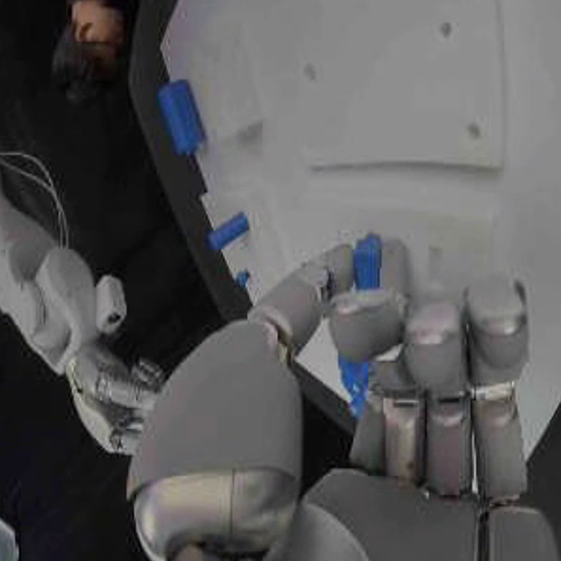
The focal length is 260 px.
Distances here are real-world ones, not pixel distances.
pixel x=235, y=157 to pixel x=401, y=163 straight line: 0.168 metres
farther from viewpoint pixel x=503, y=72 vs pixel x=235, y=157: Pixel x=235, y=157
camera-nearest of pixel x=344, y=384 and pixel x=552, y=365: Pixel x=552, y=365
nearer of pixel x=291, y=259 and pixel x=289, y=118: Pixel x=289, y=118
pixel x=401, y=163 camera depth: 0.109 metres
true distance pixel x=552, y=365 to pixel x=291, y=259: 0.204 metres
